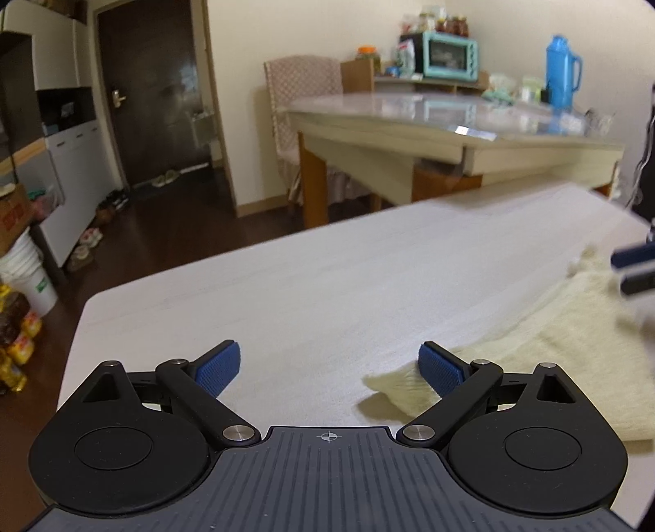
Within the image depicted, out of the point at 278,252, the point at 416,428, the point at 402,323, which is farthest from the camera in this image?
the point at 278,252

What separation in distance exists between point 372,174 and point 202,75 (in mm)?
2665

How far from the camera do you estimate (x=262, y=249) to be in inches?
11.95

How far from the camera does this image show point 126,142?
244.1cm

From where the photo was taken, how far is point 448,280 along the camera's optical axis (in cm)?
24.4

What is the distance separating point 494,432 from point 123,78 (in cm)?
349.0

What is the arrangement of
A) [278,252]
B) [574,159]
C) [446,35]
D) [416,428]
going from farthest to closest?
1. [446,35]
2. [574,159]
3. [278,252]
4. [416,428]

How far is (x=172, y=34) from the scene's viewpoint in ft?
6.602

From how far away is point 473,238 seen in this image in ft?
0.972

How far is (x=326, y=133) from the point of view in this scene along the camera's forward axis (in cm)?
51.6

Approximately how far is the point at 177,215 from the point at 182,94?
145.0 cm

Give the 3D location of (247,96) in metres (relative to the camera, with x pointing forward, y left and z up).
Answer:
(1.460, 0.447, 0.964)

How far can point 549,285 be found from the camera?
0.223 m

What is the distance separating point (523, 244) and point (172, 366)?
1.085 ft

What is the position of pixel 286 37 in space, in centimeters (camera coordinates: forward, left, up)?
(132.2, 22.7, 129.3)

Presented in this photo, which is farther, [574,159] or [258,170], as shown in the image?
[258,170]

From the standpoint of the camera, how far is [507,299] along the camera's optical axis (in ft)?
0.709

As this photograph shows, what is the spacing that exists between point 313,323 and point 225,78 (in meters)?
1.673

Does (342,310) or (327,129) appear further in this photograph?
(327,129)

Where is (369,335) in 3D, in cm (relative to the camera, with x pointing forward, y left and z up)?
(20.3, -2.8, -4.4)

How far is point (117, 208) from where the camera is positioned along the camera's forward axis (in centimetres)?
216.7

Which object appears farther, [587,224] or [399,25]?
[399,25]

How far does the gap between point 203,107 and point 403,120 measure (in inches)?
109.10
